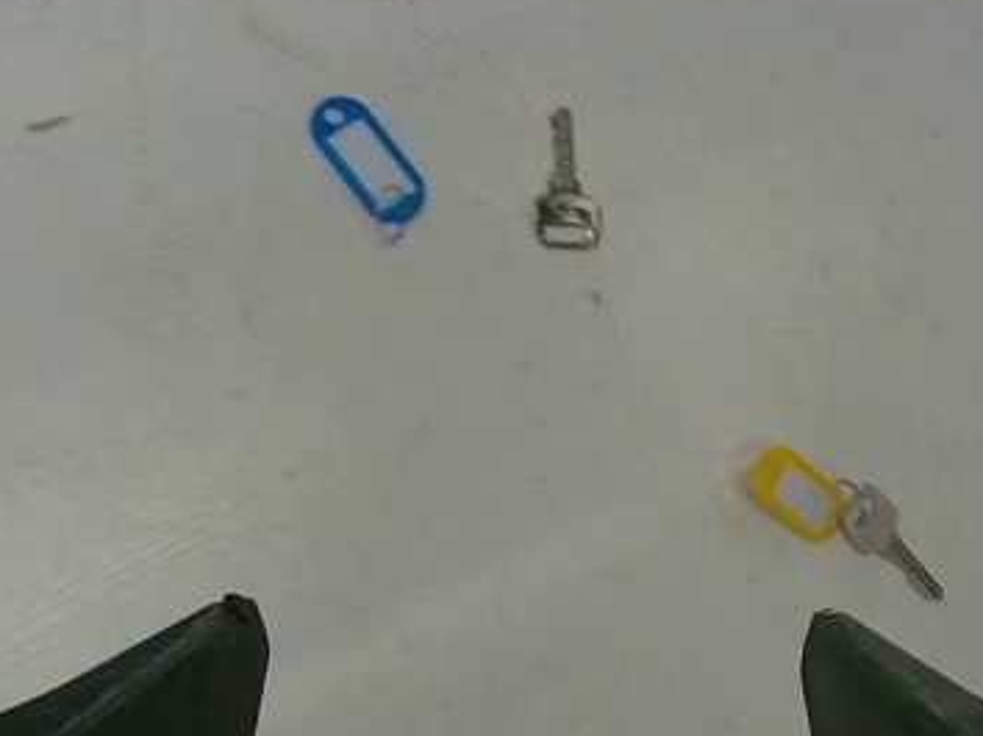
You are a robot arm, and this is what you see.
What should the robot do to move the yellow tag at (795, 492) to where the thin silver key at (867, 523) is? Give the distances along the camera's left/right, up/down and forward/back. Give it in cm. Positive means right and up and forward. [2.9, -1.1, 1.1]
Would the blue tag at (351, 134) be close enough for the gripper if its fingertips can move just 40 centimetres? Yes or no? Yes
